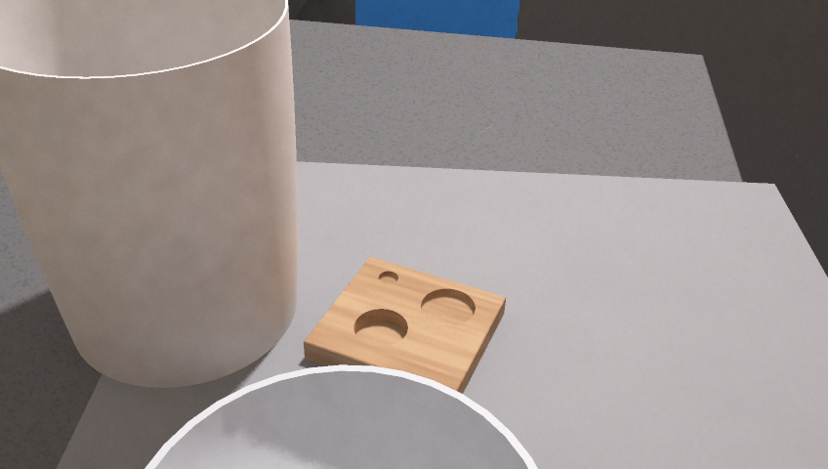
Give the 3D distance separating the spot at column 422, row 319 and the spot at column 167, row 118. ~16.2cm
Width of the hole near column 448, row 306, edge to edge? ~2.7cm
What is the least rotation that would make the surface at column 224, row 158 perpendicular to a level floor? ~1°
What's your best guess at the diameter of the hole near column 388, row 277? ~1.0cm
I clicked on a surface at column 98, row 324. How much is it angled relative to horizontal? ~86°
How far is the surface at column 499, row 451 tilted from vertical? ~10°
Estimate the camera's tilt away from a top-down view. ~53°
